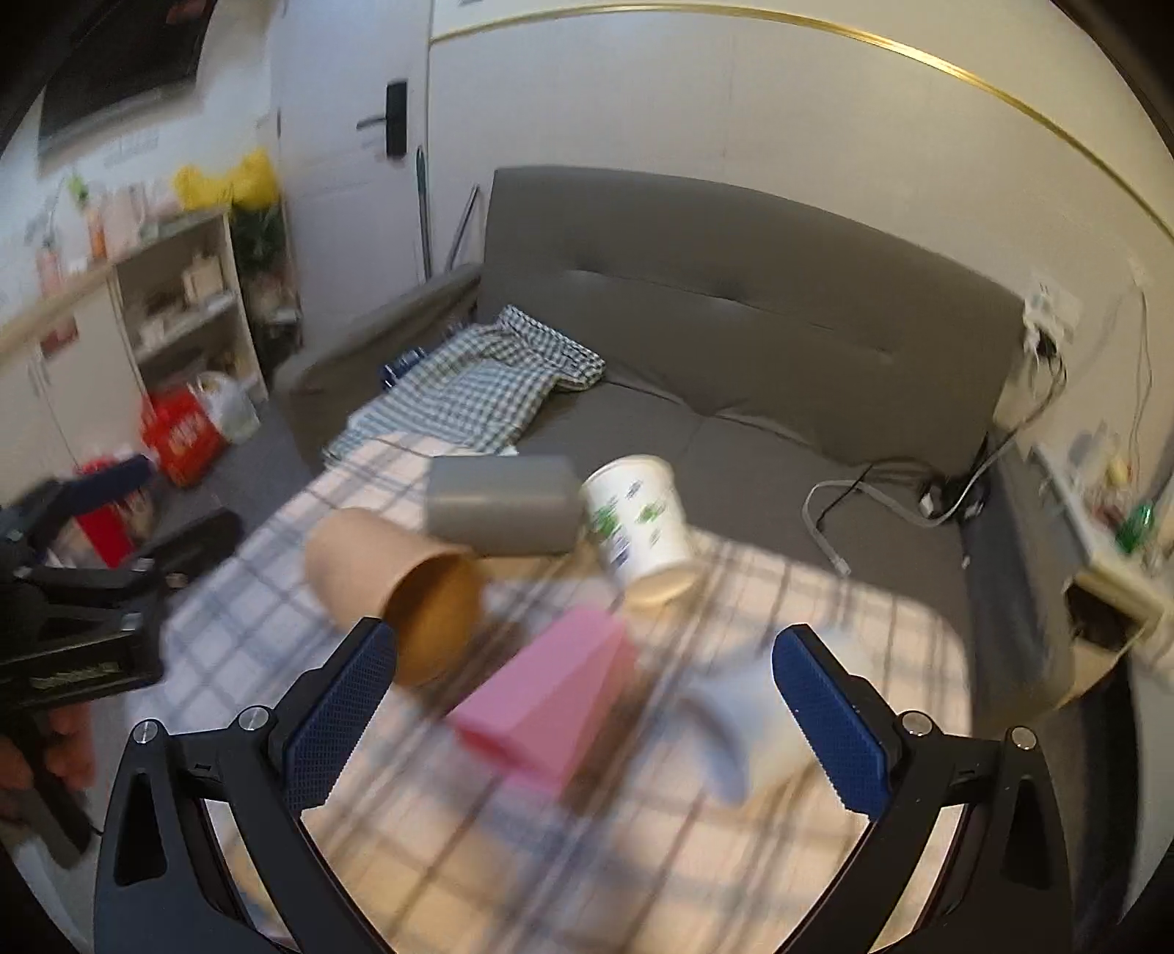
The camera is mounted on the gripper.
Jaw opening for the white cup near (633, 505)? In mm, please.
58 mm
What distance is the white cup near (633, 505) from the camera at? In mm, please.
283 mm
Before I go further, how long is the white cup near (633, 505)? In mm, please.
100 mm
